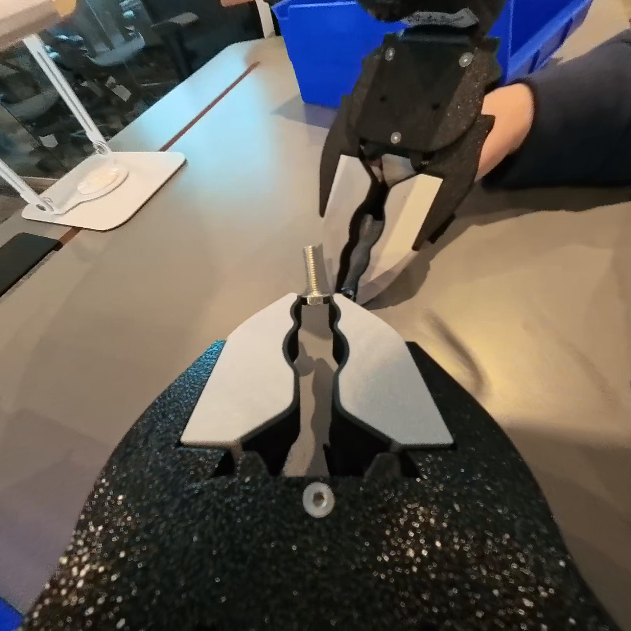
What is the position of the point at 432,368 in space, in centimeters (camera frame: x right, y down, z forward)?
(3.7, 1.7, 8.4)

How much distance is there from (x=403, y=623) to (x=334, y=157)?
0.660ft

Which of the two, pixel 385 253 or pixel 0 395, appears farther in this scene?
pixel 0 395

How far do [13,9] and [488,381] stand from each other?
21.71 inches

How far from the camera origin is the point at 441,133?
14.1cm

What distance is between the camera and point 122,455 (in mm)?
60

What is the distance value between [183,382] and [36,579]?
7.33 inches

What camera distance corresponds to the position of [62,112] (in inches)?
79.18

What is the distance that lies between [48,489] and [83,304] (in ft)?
0.536

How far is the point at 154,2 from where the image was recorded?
97.5cm

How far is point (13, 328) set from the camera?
0.868ft

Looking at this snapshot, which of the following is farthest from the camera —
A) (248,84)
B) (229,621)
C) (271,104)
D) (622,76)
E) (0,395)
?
(248,84)

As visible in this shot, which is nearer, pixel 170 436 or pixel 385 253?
pixel 170 436

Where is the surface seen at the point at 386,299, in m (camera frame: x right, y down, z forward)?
(0.053, -0.012, 0.200)

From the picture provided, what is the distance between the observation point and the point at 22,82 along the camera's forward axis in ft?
6.548

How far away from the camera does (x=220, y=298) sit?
233 mm

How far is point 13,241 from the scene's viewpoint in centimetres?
36.0

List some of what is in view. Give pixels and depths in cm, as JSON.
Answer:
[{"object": "silver bolt", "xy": [312, 269], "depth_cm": 13.5}, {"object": "tan table", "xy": [171, 307], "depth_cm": 23.9}]
